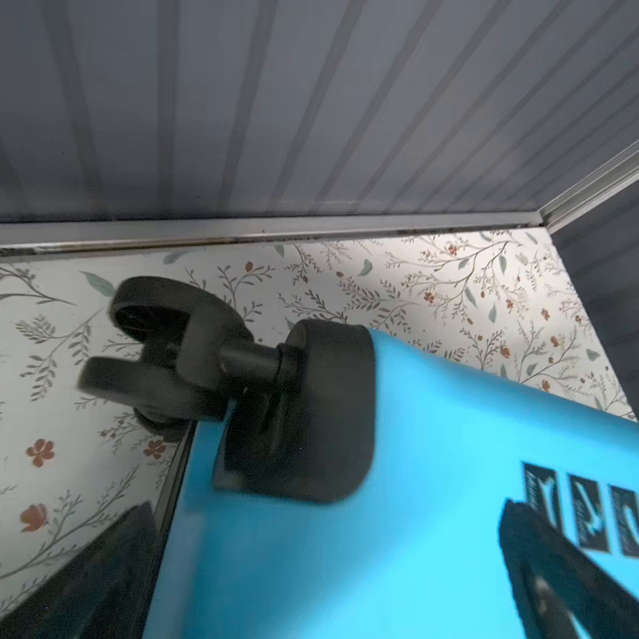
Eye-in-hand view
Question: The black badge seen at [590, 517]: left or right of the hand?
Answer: To grasp the black badge seen at [590, 517], the jaws have to slide right.

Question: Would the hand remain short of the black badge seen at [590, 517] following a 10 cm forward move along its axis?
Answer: no

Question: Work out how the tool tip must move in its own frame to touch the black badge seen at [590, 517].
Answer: In the end effector's own frame, reaching the black badge seen at [590, 517] takes a move of 11.8 cm to the right, 5.6 cm down and 4.2 cm forward.

